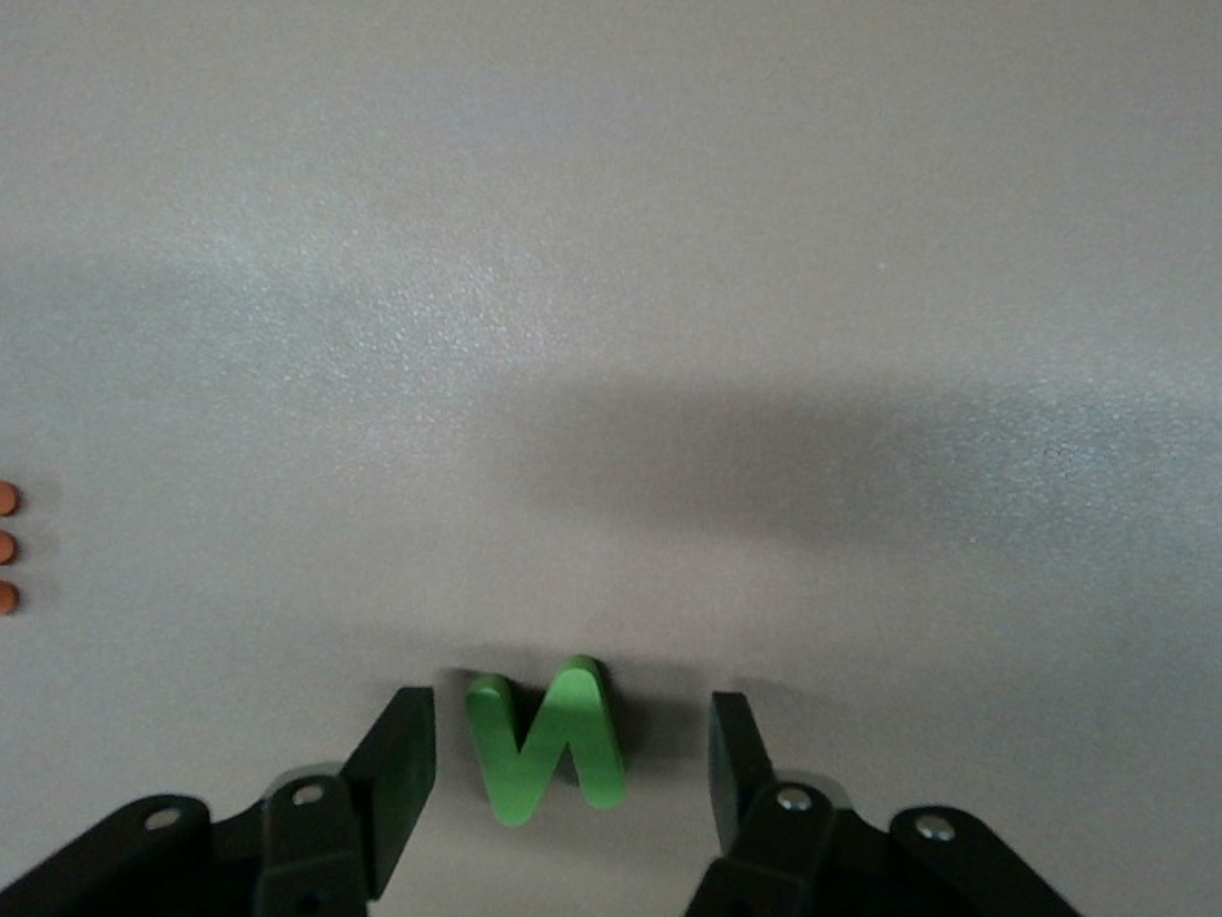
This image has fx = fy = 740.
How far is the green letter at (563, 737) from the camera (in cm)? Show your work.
Physical span ~ 3.0 cm
Endpoints: (478, 755), (614, 727)
Span in the image = sqrt((614 - 478)**2 + (755 - 727)**2) = 139 px
Distance from the camera = focal length * physical span / span in the image = 740 * 3.0 / 139 = 16.0 cm
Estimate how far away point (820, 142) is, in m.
0.15
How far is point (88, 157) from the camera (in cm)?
15.8
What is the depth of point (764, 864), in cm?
9.3
